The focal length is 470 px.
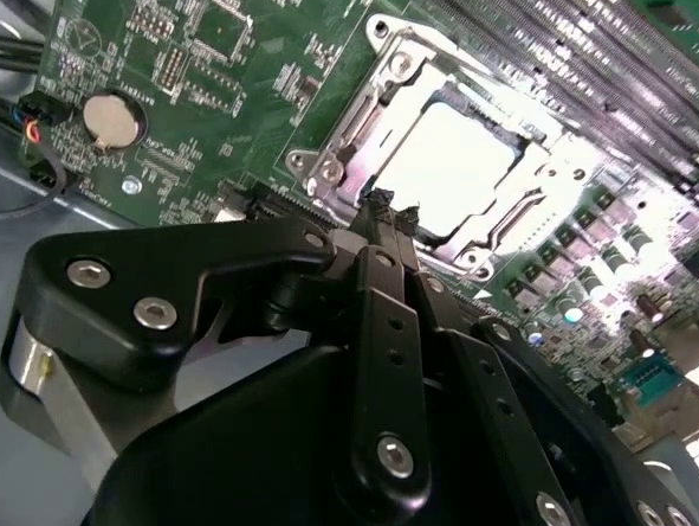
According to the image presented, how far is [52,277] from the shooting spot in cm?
6.8

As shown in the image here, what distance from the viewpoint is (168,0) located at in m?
0.153

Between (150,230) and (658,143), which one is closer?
(150,230)

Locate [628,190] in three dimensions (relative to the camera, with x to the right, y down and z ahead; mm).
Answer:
(111, -29, 186)

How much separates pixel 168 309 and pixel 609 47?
0.531ft

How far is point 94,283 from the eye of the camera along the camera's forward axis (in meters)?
0.071

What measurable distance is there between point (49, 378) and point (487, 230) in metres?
0.160

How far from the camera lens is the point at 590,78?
0.161 m

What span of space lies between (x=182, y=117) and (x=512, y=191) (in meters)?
0.128

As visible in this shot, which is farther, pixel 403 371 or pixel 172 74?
pixel 172 74

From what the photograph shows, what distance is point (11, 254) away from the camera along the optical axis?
157mm

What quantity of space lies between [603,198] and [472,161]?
59 mm

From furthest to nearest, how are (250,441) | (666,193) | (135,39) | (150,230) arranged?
(666,193) > (135,39) > (150,230) > (250,441)

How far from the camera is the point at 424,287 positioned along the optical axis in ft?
0.395

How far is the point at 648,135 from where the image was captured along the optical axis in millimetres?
172

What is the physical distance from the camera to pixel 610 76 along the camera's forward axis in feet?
0.526

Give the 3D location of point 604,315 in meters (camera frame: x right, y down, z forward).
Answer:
(0.120, 0.025, 0.220)

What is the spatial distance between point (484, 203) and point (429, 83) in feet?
0.169

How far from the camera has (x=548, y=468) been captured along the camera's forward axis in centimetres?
7.3

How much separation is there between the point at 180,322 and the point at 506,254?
161 millimetres

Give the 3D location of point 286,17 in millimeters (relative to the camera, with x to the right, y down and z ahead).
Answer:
(-21, -82, 155)

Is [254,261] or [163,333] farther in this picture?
[254,261]

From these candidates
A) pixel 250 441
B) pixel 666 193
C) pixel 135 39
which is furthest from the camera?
pixel 666 193
